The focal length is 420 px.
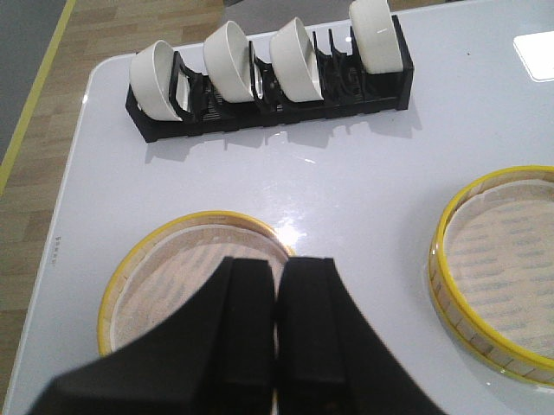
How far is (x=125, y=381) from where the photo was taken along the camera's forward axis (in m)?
0.063

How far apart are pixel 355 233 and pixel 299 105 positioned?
0.701 feet

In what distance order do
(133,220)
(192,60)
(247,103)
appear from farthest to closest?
1. (192,60)
2. (247,103)
3. (133,220)

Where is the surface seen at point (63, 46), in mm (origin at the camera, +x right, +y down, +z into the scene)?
(-1132, -752, 2263)

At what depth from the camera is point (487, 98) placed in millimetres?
622

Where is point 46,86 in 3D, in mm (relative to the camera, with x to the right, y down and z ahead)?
(-1124, -493, 2078)

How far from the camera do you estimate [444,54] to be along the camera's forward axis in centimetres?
68.4

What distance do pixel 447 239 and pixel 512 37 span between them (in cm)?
42.0

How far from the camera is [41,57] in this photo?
2.192m

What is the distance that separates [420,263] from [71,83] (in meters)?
2.045

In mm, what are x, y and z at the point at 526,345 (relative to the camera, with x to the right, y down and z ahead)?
(236, 149, 406)

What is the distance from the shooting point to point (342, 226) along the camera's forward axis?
53.9cm

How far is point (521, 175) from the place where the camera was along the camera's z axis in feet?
1.575

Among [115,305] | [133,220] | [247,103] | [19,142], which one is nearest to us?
[115,305]

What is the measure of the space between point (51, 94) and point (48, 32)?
507 mm

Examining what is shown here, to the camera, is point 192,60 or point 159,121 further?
point 192,60

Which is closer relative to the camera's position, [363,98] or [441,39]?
[363,98]

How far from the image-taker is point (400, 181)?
1.853 feet

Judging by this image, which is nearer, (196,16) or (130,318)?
(130,318)

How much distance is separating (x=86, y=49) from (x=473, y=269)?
2278 millimetres

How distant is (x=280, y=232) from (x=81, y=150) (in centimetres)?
35.4

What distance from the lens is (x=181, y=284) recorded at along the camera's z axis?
50.2 cm

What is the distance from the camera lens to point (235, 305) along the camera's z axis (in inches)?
3.58
